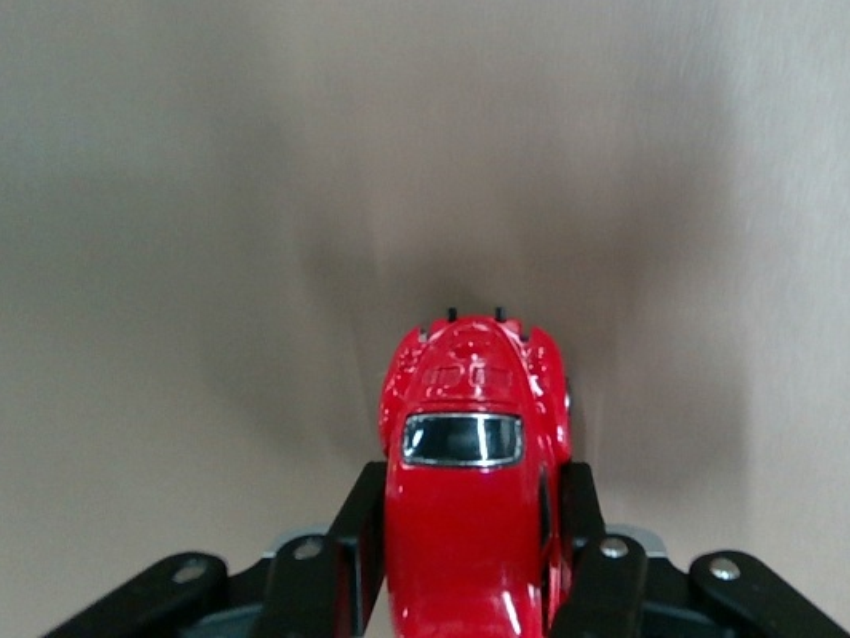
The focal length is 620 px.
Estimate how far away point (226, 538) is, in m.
0.19
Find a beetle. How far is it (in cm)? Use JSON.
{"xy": [475, 402], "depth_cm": 13.0}
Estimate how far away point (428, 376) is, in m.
0.13
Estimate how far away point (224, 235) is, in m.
0.17
